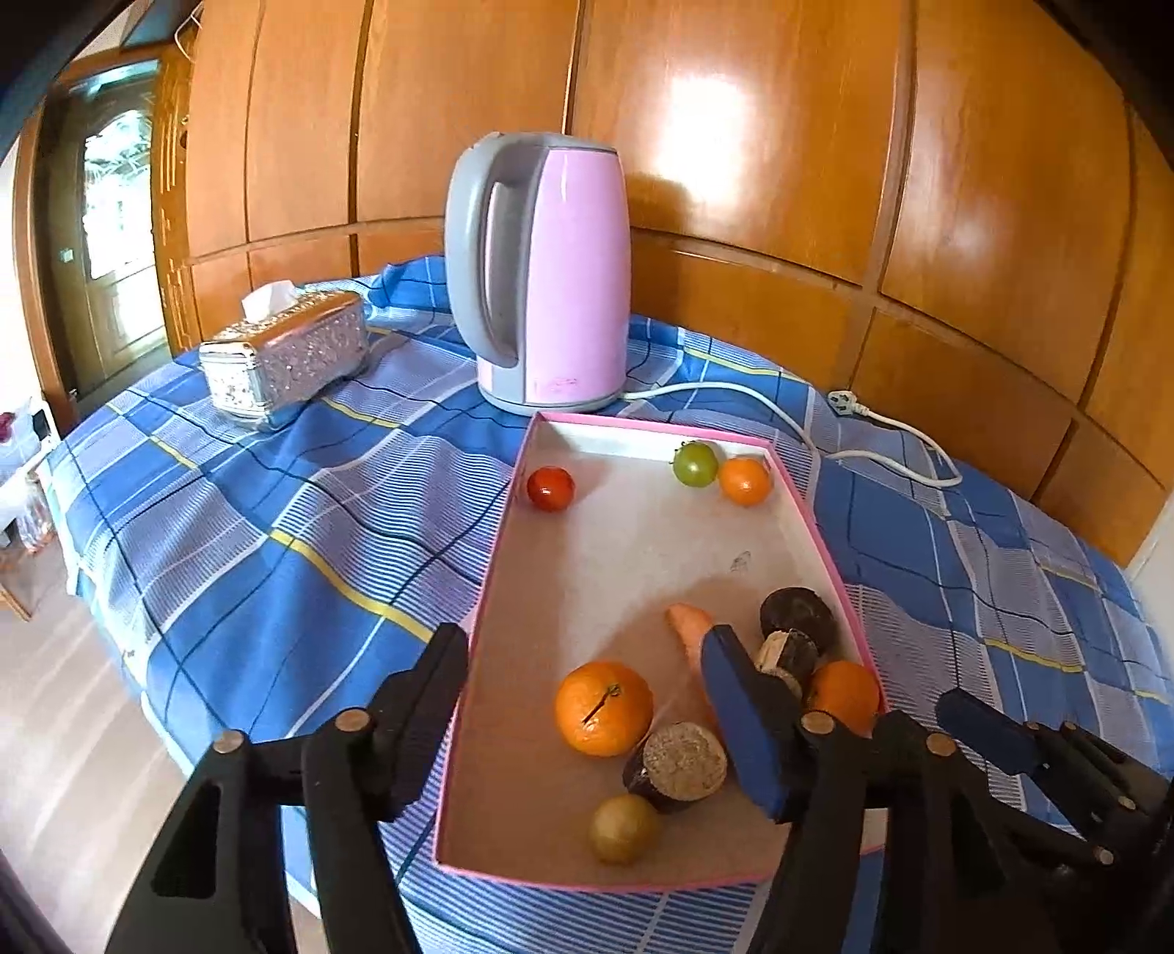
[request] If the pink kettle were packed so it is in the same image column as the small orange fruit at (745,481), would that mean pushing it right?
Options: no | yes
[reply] yes
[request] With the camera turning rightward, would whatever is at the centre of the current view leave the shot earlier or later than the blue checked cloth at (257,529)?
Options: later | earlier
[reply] later
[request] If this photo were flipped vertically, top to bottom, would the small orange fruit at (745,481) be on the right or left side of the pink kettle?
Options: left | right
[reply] right
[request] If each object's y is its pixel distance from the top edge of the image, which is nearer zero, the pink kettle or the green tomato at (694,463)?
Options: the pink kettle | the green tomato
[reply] the pink kettle
